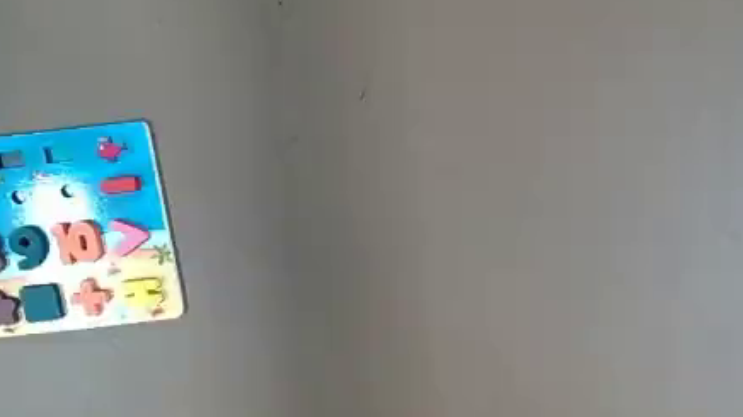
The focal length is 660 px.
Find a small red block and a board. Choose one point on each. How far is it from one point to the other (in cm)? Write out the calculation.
Small red block: pixel (130, 184), depth ≈ 57.8 cm
Board: pixel (43, 227), depth ≈ 58.5 cm
Gap in the image plane ≈ 9.0 cm
Depth gap = 58.5 − 57.8 = 0.7 cm
Straight-line distance = √(gap in the image plane² + depth gap²) = √(9.0² + 0.7²) = 9.0 cm
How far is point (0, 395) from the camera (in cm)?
61.9
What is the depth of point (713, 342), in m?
0.605
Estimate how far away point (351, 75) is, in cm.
56.3
